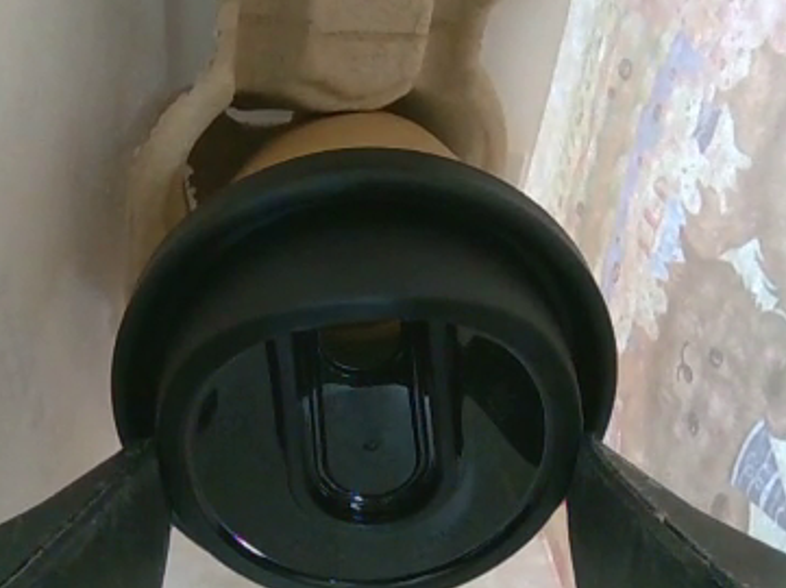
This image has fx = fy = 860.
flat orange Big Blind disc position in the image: Flat orange Big Blind disc not found
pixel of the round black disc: <360, 225>
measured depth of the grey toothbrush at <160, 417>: Not in this picture
